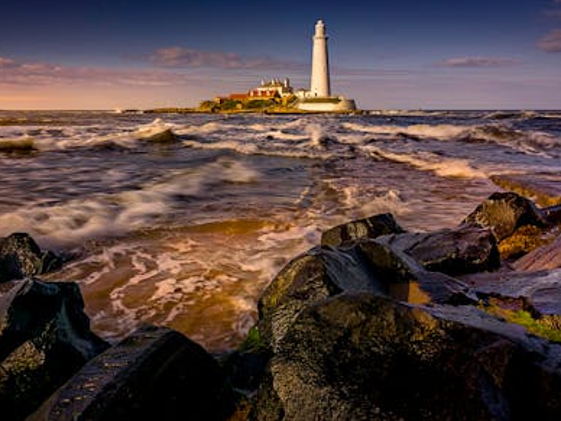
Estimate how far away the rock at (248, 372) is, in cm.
252.7
